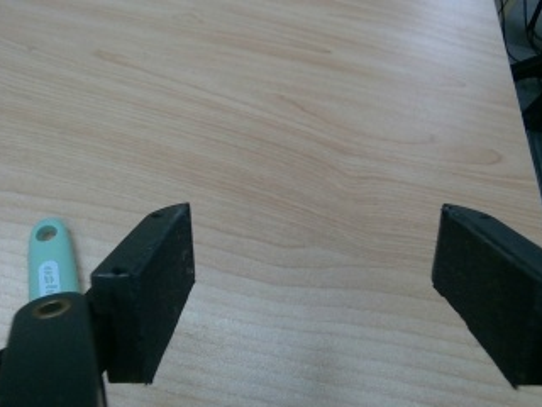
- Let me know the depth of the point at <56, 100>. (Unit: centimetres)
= 20.4
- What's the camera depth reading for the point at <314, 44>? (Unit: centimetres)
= 25.8
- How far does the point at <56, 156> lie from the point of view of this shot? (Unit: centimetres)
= 18.5
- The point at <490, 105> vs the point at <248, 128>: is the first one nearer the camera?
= No.
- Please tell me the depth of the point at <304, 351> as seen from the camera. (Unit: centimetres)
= 15.0
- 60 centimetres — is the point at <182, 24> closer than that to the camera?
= Yes.
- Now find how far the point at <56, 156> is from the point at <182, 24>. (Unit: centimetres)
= 12.9
